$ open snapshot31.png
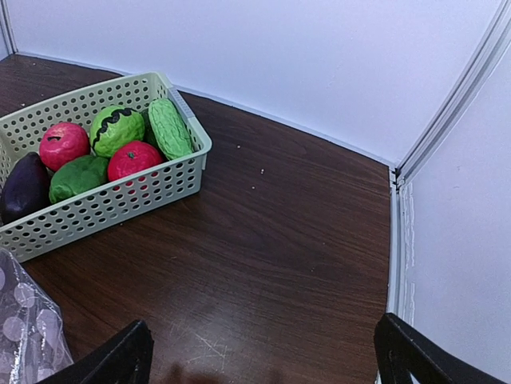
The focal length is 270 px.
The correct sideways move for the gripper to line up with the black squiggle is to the left.
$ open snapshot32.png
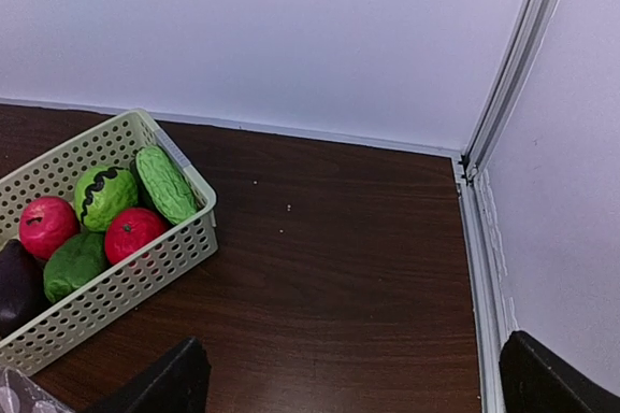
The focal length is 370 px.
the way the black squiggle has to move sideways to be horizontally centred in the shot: right.
